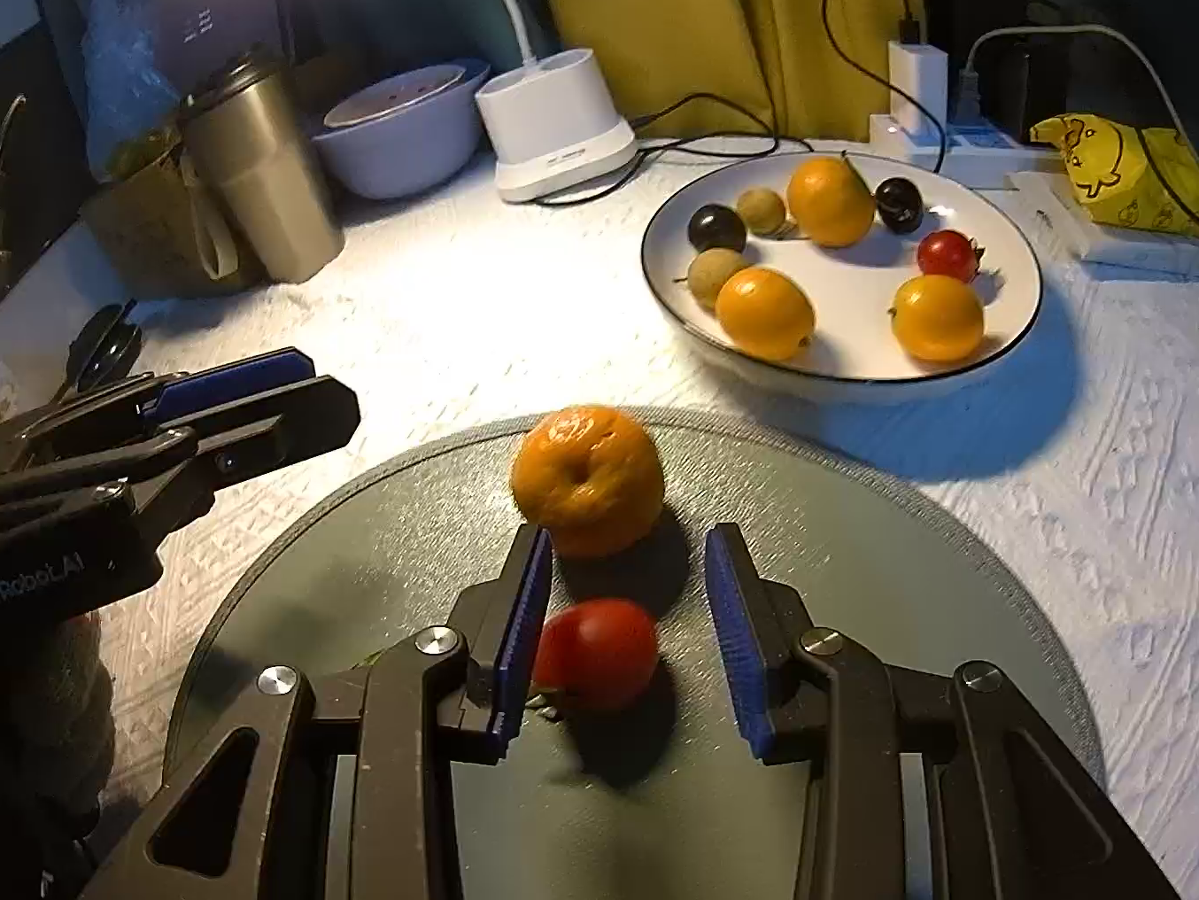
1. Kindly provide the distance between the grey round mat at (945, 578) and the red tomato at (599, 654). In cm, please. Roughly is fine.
10 cm
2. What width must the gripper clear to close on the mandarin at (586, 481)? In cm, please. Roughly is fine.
4 cm
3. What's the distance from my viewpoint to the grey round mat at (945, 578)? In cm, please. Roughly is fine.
13 cm
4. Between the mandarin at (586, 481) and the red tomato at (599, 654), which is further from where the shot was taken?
the mandarin
